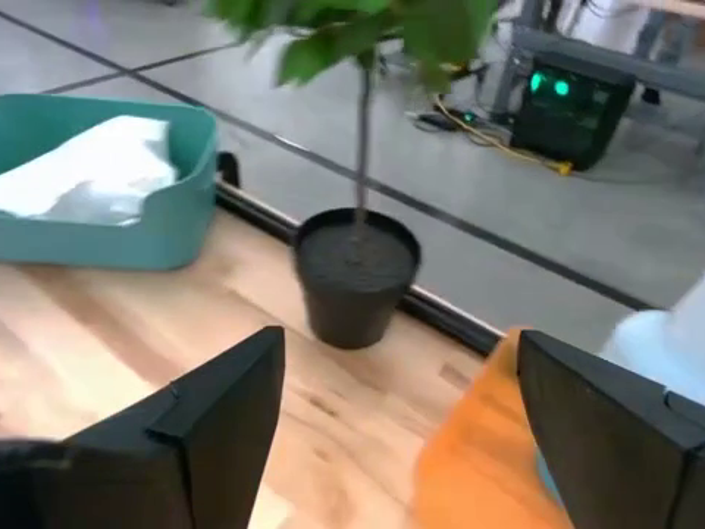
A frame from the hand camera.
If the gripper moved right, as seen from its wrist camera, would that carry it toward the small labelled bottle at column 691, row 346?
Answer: Yes
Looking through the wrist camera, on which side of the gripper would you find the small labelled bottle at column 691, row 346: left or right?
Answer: Right
